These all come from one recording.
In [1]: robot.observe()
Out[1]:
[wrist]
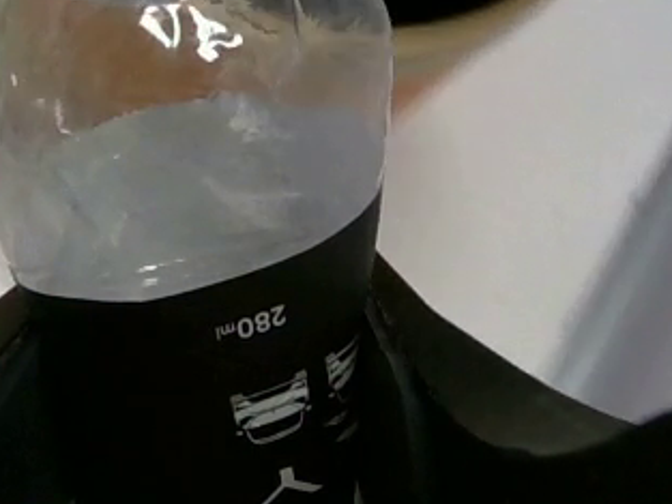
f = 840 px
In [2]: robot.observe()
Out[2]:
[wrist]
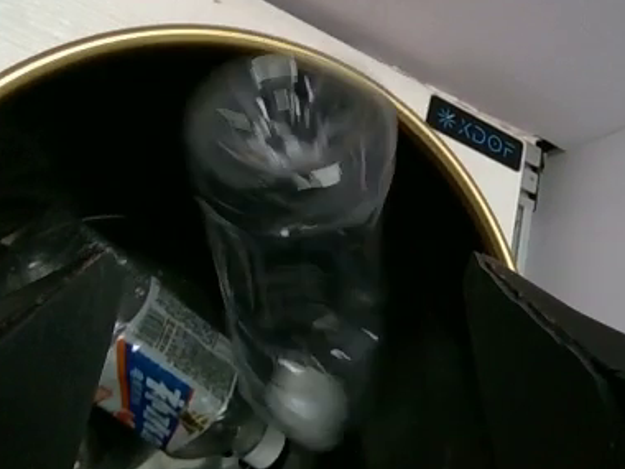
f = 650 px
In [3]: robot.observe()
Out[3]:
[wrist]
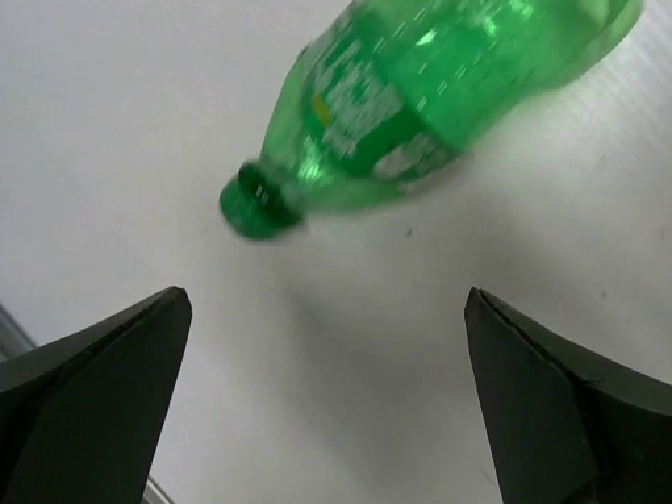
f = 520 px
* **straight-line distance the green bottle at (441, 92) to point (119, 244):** 0.185 meters
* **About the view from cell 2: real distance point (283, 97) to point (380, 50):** 0.375 meters
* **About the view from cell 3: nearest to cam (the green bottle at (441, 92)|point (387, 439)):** the green bottle at (441, 92)
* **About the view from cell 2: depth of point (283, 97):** 0.218 meters
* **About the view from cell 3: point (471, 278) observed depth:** 0.211 meters
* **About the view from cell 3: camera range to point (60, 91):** 0.253 meters
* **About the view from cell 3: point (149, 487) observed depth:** 0.294 meters
